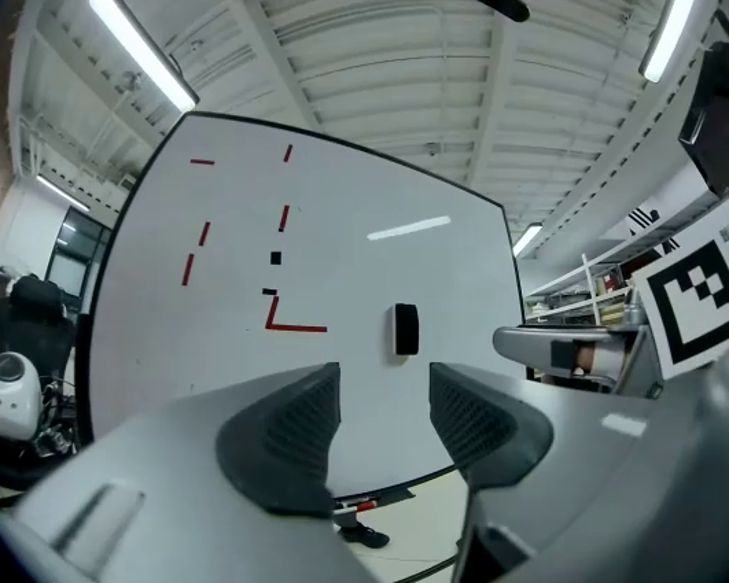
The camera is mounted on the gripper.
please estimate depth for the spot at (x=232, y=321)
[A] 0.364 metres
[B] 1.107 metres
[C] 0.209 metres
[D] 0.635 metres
A
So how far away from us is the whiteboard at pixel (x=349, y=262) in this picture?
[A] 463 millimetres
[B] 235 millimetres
A
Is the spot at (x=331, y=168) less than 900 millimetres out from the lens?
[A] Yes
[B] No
A
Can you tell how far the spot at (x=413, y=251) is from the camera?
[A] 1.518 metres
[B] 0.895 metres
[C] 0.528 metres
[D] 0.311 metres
C
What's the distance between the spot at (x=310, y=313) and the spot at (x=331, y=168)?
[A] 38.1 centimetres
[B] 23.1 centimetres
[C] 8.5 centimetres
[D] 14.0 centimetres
A
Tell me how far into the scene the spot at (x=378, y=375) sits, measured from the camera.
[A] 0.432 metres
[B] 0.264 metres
A
